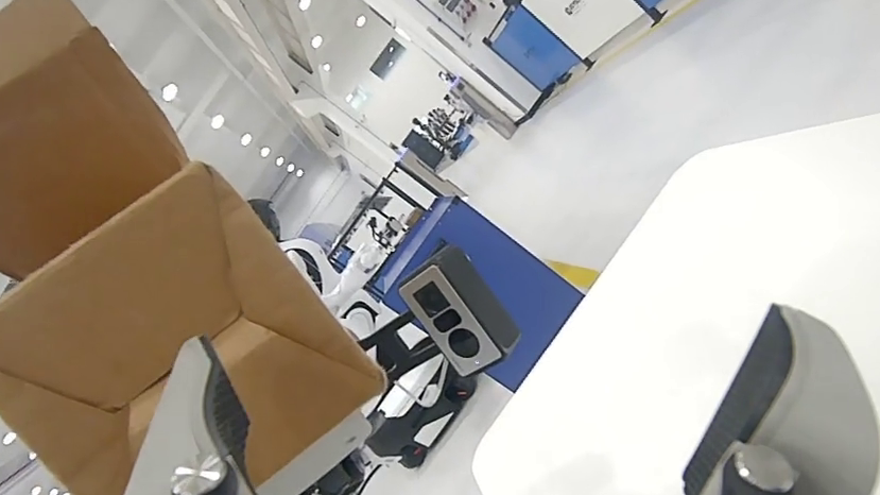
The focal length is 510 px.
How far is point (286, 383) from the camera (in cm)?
15.8
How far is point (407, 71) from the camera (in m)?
5.886
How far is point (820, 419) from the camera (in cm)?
7.8
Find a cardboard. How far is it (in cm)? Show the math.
Pixel: (71, 356)
Edges: (41, 458), (292, 264)
Apparent size = sqrt((292 - 41)^2 + (458 - 264)^2) = 317 px
Real size: about 8.7 cm
Depth = focal length * real size / apparent size = 510 * 8.7 / 317 = 14.0 cm
